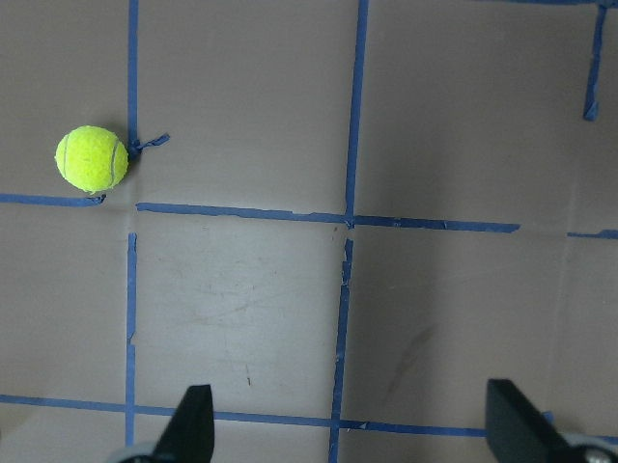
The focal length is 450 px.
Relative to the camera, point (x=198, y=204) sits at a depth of four hundred ninety-two millimetres.
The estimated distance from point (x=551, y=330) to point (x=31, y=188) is six hundred one millimetres.
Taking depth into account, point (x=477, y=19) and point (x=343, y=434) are four hundred eighty millimetres apart.
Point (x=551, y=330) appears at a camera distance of four hundred ninety-nine millimetres.
